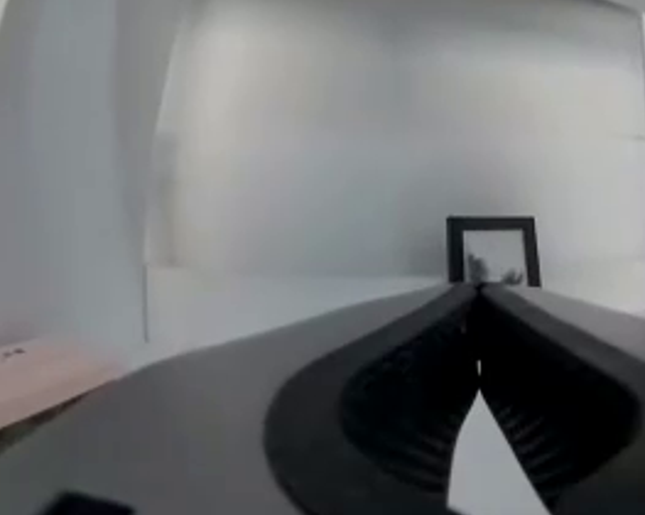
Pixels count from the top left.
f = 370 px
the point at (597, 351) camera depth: 6.4 cm
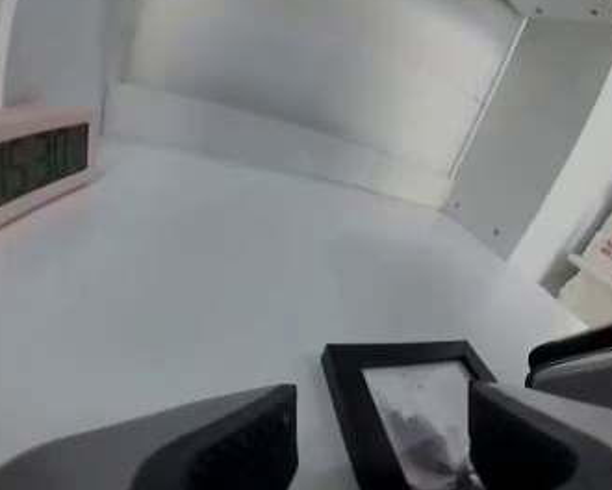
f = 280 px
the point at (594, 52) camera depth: 26.9 cm
